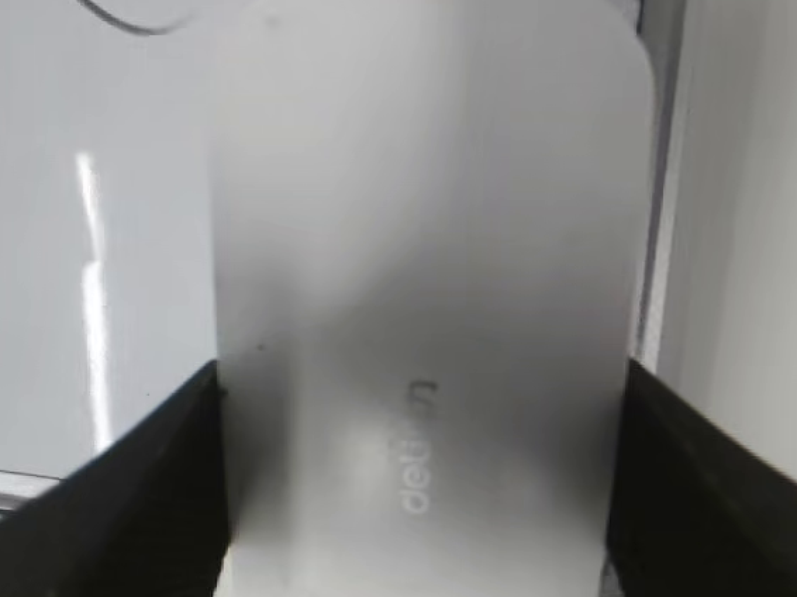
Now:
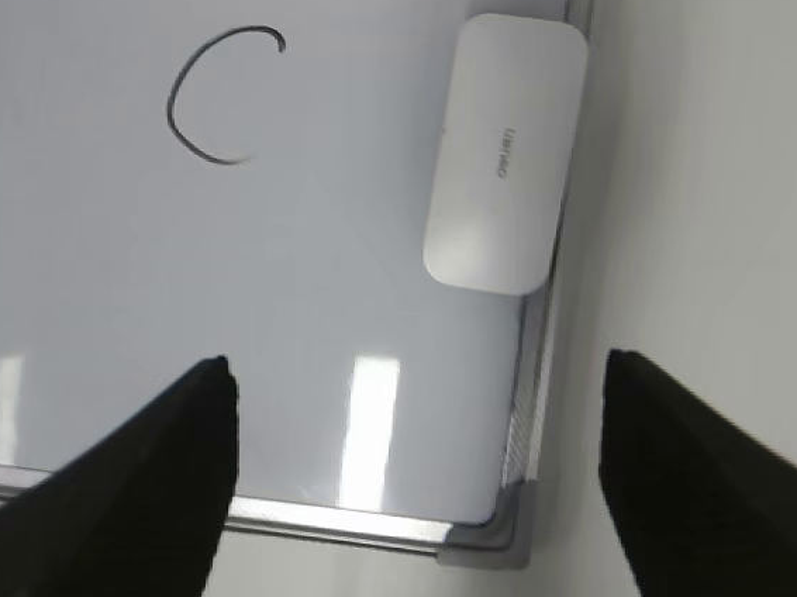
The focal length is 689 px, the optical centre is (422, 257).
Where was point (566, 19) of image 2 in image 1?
out of view
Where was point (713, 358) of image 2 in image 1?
out of view
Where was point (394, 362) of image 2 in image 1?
hidden
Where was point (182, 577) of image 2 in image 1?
on the gripper
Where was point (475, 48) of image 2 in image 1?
out of view
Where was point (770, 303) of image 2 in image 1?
out of view
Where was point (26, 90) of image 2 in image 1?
out of view
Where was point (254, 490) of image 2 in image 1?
hidden
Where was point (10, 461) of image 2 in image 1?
out of view
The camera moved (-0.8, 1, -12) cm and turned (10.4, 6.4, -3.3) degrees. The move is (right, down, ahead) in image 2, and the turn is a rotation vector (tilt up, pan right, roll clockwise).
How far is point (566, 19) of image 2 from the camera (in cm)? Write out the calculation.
Same point in image 1: out of view, so can't triangulate
Estimated depth: about 34.9 cm
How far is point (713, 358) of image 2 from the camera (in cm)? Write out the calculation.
Same point in image 1: out of view, so can't triangulate
Estimated depth: about 35.2 cm
